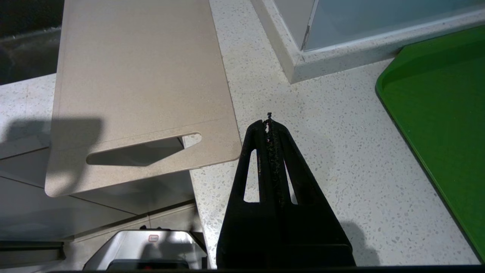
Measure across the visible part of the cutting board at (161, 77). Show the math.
Real size ≈ 24.5 cm
Endpoints: (54, 100), (222, 65)
Size in the image = √((222 - 54)² + (100 - 65)²) = 172 px
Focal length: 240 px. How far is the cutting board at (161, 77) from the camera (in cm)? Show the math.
Depth = focal length · real size / size in the image = 240 · 24.5 / 172 = 34.2 cm
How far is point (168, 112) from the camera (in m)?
0.334
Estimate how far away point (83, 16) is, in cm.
40.5
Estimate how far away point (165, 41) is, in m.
0.389
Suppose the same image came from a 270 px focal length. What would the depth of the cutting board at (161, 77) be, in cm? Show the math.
Depth = focal length · real size / size in the image = 270 · 24.5 / 172 = 38.5 cm
